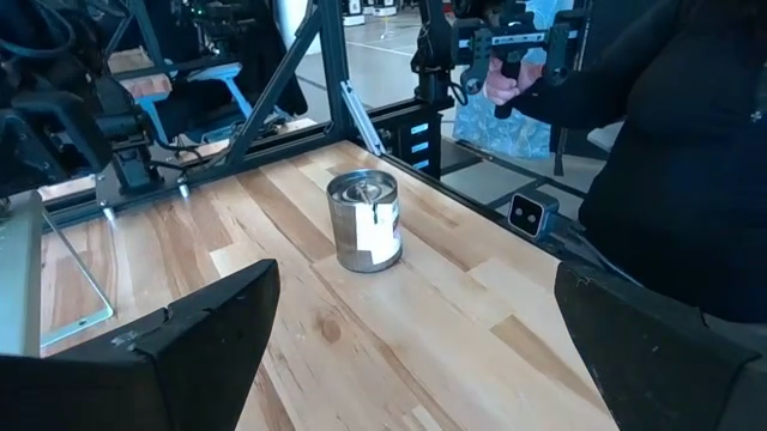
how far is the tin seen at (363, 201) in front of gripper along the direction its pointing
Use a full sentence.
Looking down the gripper's axis, the fingertips are behind the tin seen at (363, 201) by 27.6 cm.
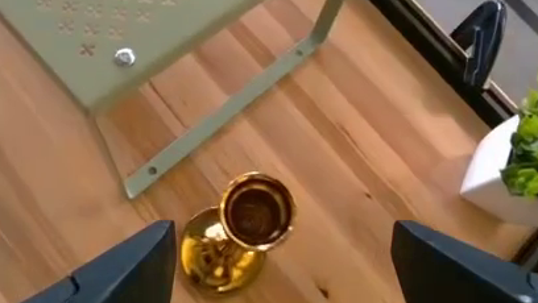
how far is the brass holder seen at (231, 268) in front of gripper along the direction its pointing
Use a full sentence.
Looking down the gripper's axis, the fingertips are behind the brass holder seen at (231, 268) by 17.2 cm.
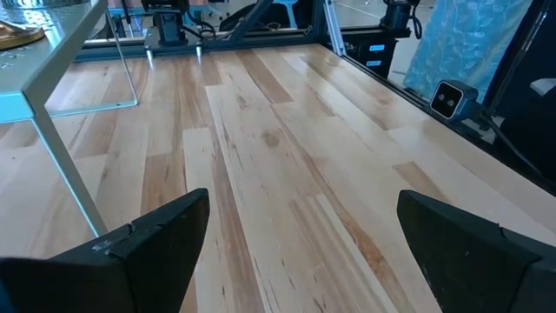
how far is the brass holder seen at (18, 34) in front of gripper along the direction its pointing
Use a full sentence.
Looking down the gripper's axis, the fingertips are behind the brass holder seen at (18, 34) by 8.6 cm.
